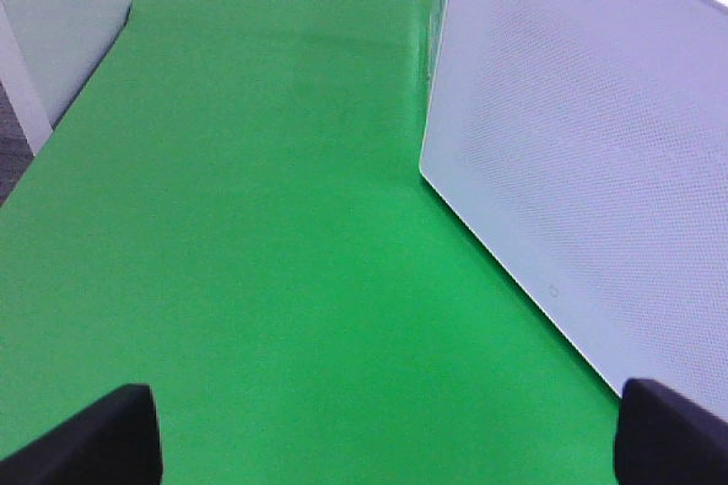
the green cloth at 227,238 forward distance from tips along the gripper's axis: 36.4 centimeters.
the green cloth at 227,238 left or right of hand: Left.
